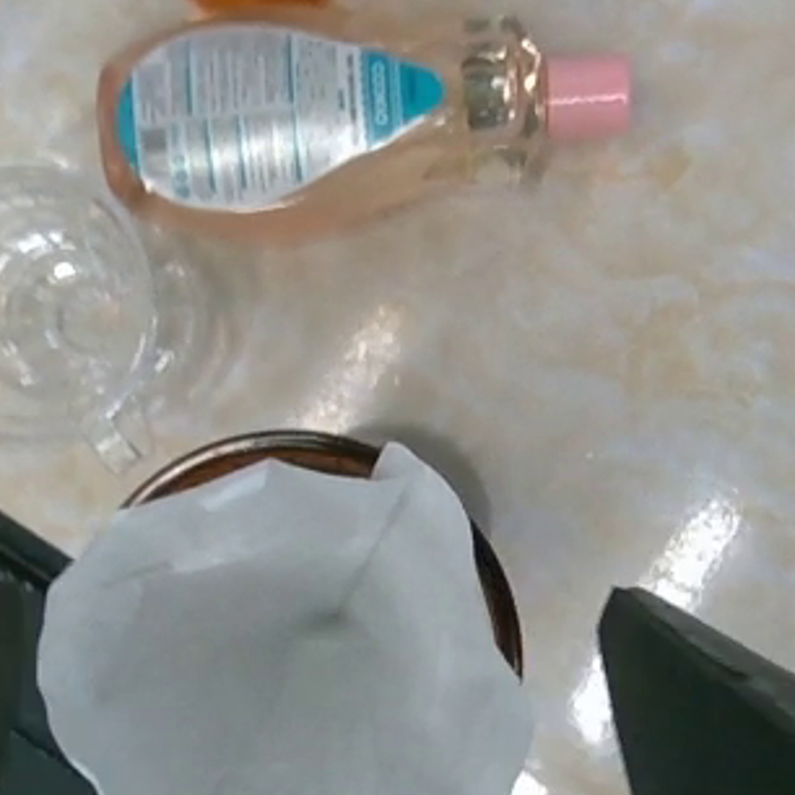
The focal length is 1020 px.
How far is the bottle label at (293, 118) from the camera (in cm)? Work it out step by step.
Actual span ~ 11.8 cm
Opposite edges: (118, 118), (424, 118)
Span in pixels = 424 - 118 = 306 px
Distance = focal length * actual span / span in pixels = 1020 * 11.8 / 306 = 39.3 cm
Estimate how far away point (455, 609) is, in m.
0.23
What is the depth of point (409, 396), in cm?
43.5
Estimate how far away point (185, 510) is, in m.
0.22
